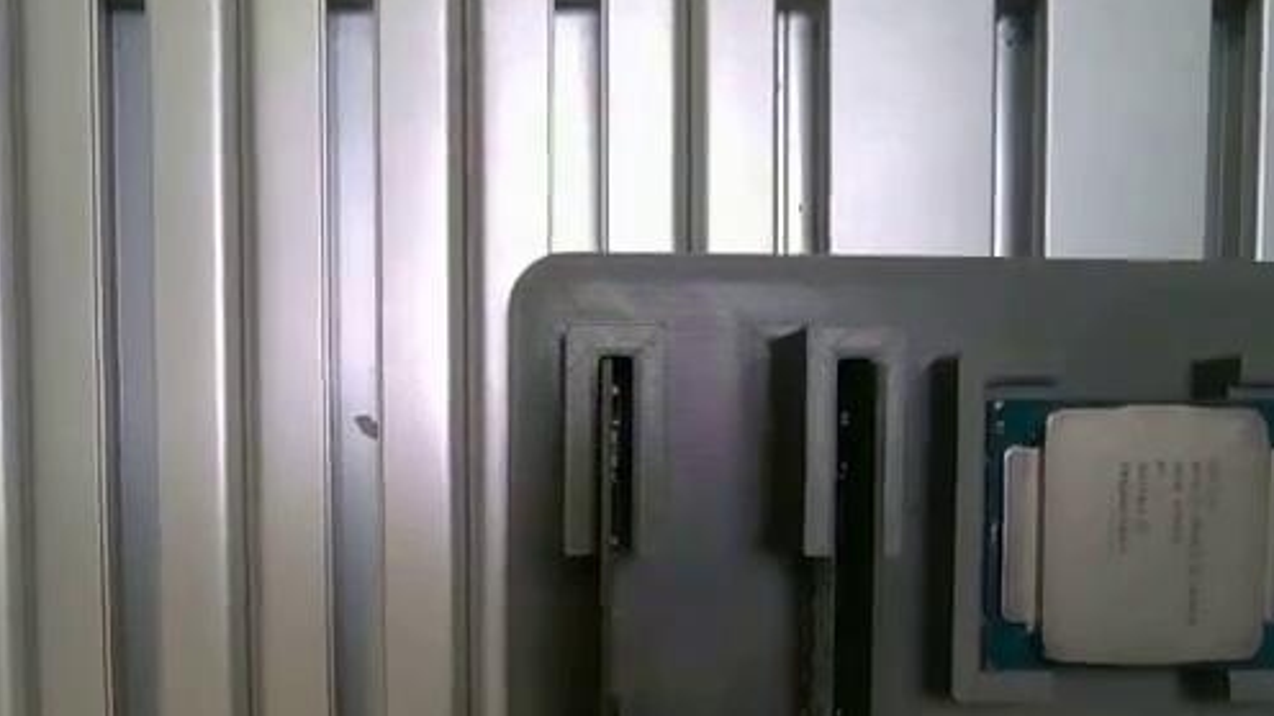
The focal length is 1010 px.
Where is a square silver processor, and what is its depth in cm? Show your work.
Location: (1154, 532)
Edges: (1157, 406), (1157, 663)
Span in the image = 663 - 406 = 257 px
Actual span ≈ 4.2 cm
Depth = focal length * actual span / span in the image = 1010 * 4.2 / 257 = 16.5 cm
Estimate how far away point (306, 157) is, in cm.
18.1
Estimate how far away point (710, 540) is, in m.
0.176
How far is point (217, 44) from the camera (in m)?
0.180
